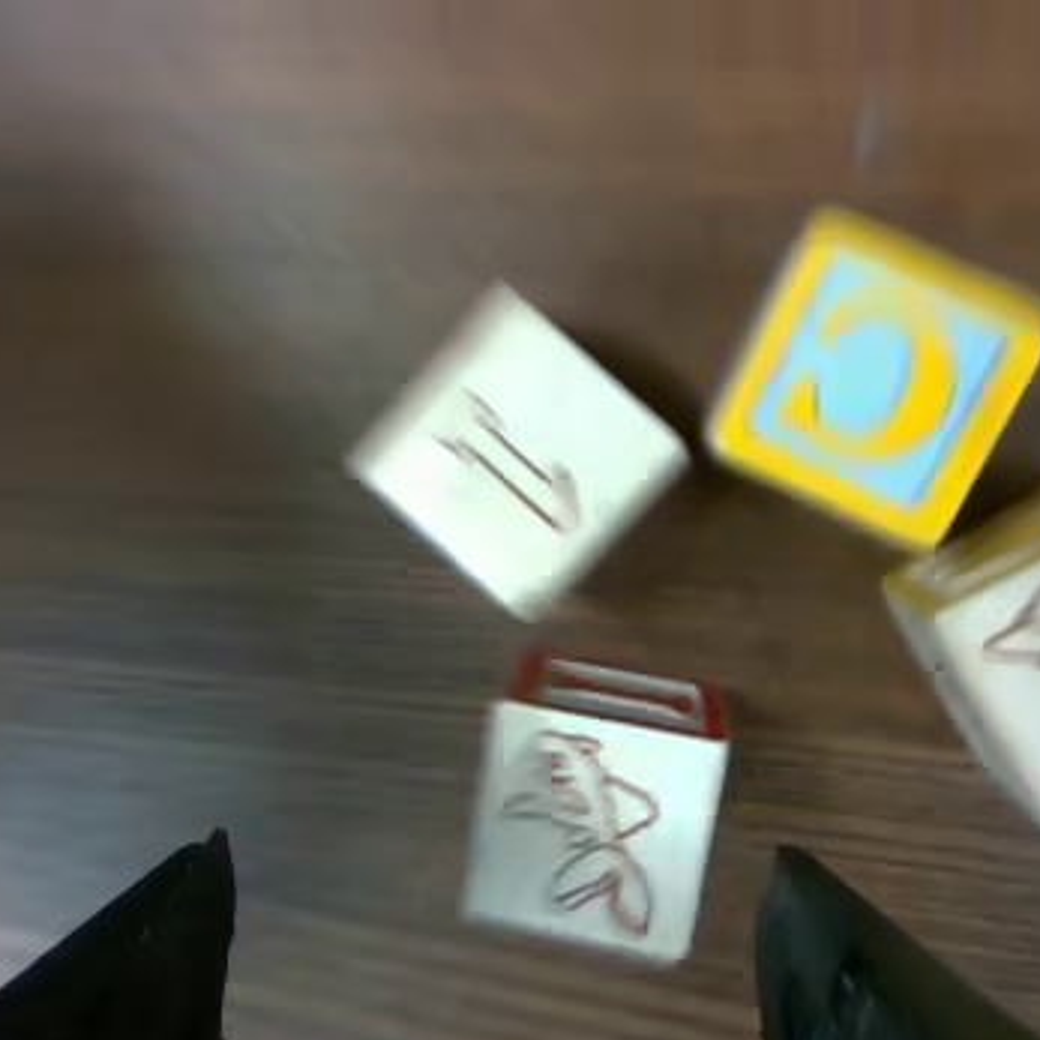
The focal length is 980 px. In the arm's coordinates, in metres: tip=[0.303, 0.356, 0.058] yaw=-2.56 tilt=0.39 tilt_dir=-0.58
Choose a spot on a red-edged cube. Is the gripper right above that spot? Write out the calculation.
Red-edged cube: at (591, 810)
Going straight down, the gripper lands at: (532, 791)
Gap right in the picture ≈ 0.008 m
Gap up in the picture ≈ -0.003 m
Picture right, in the arm's axes = (cos(yaw), sin(yaw)) = (cos(-2.56), sin(-2.56)) = (-0.836, -0.549)
Picture up, in the arm's axes = (-sin(yaw), cos(yaw)) = (0.549, -0.836)
Move = gap right * picture right + gap up * picture up = 0.008 * (-0.836, -0.549) + (-0.003) * (0.549, -0.836) = (-0.008, -0.002) m
Target = tip + move = (0.303, 0.356) + (-0.008, -0.002) = (0.295, 0.354) m
Length of the move = sqrt((-0.008)^2 + (-0.002)^2) = 0.008 m
Lined up (within 0.02 m)? 0.008 < 0.02, so yes
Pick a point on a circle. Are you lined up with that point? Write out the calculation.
Circle: at (879, 376)
Going straight down, the gripper lands at: (532, 791)
Gap right in the picture ≈ 0.040 m
Gap up in the picture ≈ 0.052 m
Picture right, in the arm's axes = (cos(yaw), sin(yaw)) = (cos(-2.56), sin(-2.56)) = (-0.836, -0.549)
Picture up, in the arm's axes = (-sin(yaw), cos(yaw)) = (0.549, -0.836)
Move = gap right * picture right + gap up * picture up = 0.040 * (-0.836, -0.549) + 0.052 * (0.549, -0.836) = (-0.005, -0.065) m
Target = tip + move = (0.303, 0.356) + (-0.005, -0.065) = (0.298, 0.291) m
Length of the move = sqrt((-0.005)^2 + (-0.065)^2) = 0.065 m
Lined up (within 0.02 m)? 0.065 >= 0.02, so no
